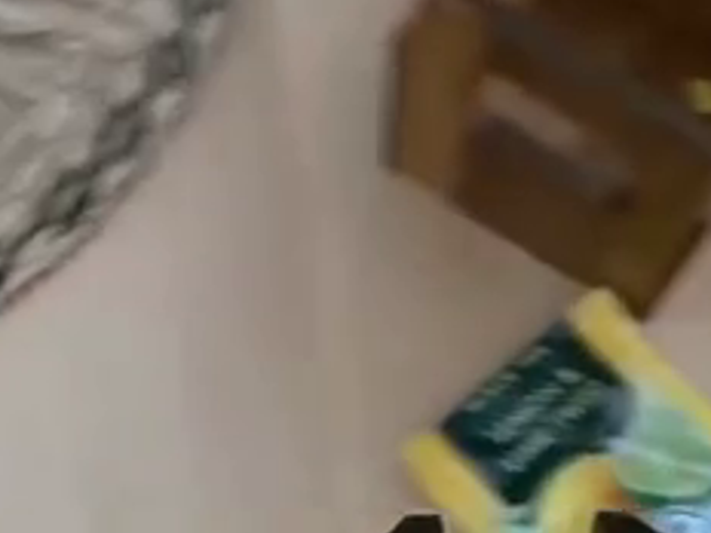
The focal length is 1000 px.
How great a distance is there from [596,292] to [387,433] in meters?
0.060

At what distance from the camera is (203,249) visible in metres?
0.242

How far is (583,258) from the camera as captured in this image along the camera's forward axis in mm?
231

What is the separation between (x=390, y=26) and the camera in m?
0.274

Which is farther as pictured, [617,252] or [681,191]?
[617,252]

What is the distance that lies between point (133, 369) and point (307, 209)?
0.057 metres

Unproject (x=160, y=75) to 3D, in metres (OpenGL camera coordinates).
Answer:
(-0.048, 0.047, -0.260)

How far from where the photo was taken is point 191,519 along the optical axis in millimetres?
212

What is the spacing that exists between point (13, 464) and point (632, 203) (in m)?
0.144

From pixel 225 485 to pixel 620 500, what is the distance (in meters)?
0.086

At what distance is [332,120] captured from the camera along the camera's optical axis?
0.851ft

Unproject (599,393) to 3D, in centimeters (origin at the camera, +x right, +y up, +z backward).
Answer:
(5.5, -2.9, -22.0)

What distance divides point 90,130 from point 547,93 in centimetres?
11.5

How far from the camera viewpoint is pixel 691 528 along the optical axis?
204mm

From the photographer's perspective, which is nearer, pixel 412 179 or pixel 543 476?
pixel 543 476

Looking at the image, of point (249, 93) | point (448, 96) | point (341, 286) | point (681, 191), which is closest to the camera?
point (681, 191)

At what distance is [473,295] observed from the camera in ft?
0.778

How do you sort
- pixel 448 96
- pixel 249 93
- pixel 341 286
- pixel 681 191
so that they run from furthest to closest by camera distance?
pixel 249 93 > pixel 341 286 > pixel 448 96 > pixel 681 191

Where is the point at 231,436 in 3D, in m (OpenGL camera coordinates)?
(-0.027, -0.038, -0.220)

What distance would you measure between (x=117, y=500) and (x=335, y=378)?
0.054 m

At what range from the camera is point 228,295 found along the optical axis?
23.6 cm

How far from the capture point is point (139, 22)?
0.266 meters
